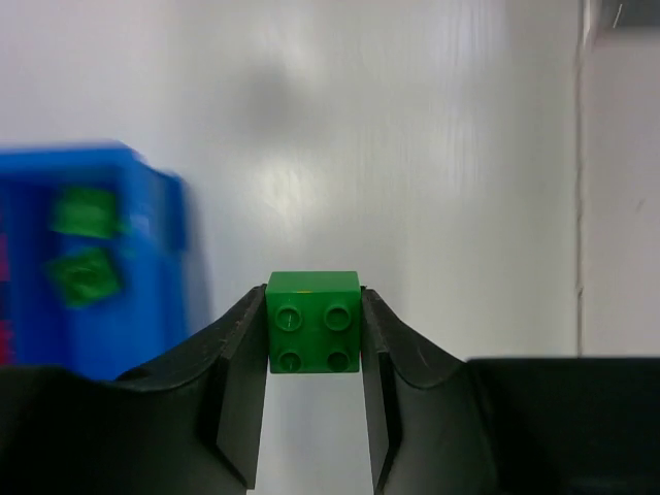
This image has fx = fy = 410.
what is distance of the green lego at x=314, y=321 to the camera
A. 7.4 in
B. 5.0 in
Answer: B
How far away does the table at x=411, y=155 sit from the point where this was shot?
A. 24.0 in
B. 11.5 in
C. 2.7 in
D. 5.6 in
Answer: B
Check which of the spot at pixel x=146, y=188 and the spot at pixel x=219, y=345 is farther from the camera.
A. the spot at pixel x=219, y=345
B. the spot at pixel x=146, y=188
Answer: B
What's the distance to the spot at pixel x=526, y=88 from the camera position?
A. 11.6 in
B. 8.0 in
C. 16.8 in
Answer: A
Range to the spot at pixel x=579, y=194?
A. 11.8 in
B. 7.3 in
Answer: A
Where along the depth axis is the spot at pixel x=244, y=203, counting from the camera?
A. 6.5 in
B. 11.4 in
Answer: B
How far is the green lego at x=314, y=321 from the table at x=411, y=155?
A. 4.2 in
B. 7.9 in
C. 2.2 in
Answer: B
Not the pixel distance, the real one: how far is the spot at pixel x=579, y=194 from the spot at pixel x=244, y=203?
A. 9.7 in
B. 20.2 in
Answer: A
